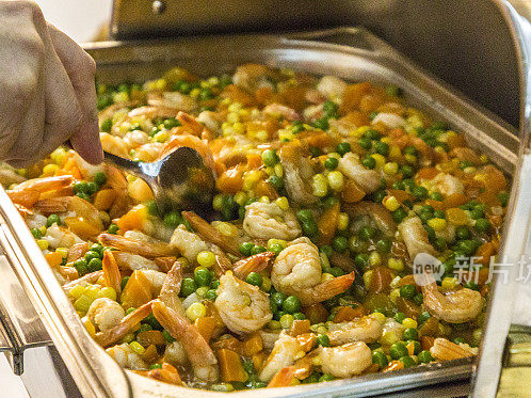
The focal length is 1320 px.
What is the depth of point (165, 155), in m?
1.129
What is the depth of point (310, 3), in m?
1.438
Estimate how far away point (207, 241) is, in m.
1.093
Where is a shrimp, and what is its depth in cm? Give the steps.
Location: (305, 274)
Edge pixels: (276, 258), (342, 292)
Size in the image = sqrt((342 - 276)^2 + (292 - 258)^2) = 74 px
True size ≈ 5.8 cm
Distance from the camera = focal length * true size / size in the image = 1320 * 5.8 / 74 = 103.5 cm
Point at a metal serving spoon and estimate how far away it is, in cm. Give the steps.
Location: (174, 179)
Edge pixels: (105, 154), (213, 193)
Size in the image = sqrt((213 - 105)^2 + (193 - 154)^2) = 115 px
True size ≈ 10.0 cm
Distance from the camera = focal length * true size / size in the image = 1320 * 10.0 / 115 = 114.8 cm
